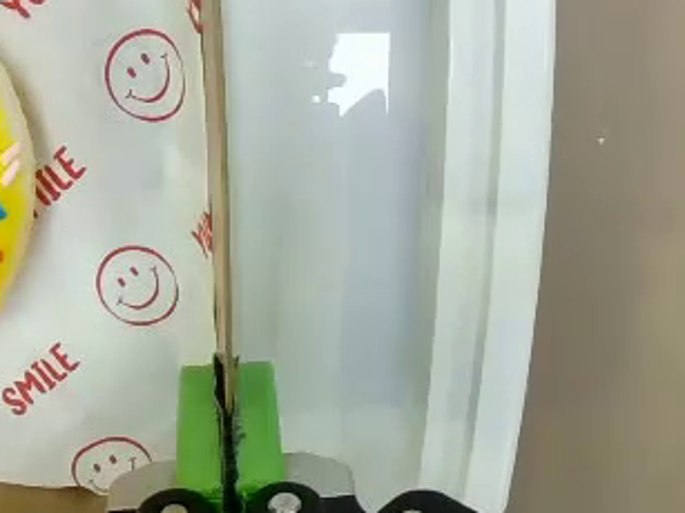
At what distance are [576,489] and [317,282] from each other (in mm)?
87

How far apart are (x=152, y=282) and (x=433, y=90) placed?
6.6cm

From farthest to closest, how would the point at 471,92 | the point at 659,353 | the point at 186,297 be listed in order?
the point at 659,353
the point at 186,297
the point at 471,92

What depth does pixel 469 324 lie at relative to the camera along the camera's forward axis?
15.0cm

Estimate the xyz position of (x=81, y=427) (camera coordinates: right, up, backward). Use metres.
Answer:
(-0.054, -0.037, -0.164)

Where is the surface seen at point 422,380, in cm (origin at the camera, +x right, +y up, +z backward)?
(1.6, -2.4, -15.8)

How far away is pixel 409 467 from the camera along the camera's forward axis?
0.168m

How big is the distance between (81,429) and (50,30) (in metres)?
0.084

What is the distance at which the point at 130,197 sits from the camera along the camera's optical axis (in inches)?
5.95

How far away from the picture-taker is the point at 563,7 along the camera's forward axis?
15.8cm

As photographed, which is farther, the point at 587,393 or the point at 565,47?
the point at 587,393

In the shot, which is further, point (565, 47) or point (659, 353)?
point (659, 353)

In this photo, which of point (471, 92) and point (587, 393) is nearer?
point (471, 92)

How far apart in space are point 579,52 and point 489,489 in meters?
0.090

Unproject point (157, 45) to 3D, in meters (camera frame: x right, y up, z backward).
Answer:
(-0.034, 0.039, -0.145)

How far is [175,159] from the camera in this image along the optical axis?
0.494 feet

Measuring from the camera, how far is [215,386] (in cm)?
13.5

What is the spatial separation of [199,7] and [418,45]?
0.138 feet

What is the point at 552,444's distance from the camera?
187 mm

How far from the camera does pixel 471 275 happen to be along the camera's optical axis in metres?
0.147

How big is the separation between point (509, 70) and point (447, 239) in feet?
0.105

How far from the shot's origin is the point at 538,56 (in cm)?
13.4

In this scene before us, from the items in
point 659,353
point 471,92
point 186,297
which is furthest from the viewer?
point 659,353
